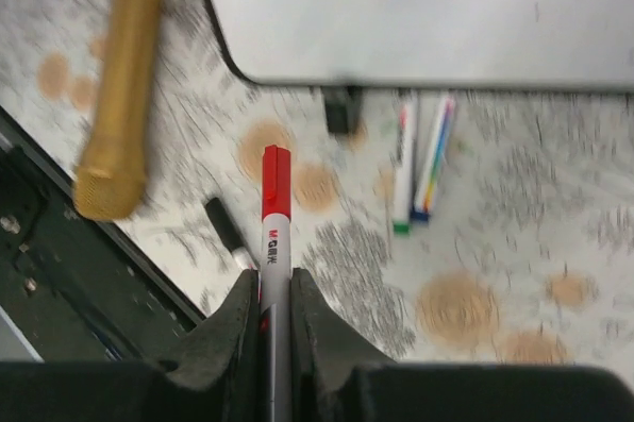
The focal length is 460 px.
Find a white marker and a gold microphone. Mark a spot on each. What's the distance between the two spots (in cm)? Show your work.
White marker: pixel (404, 173), depth ≈ 24.6 cm
Gold microphone: pixel (110, 174), depth ≈ 29.8 cm
Difference across the image ≈ 17.7 cm
Depth difference = 29.8 - 24.6 = 5.2 cm
Distance = √(difference across the image² + depth difference²) = √(17.7² + 5.2²) = 18.4 cm
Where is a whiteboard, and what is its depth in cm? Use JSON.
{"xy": [441, 24], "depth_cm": 20.6}
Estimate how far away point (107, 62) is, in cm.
31.1
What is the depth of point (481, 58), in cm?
21.0
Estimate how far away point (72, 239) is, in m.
0.370
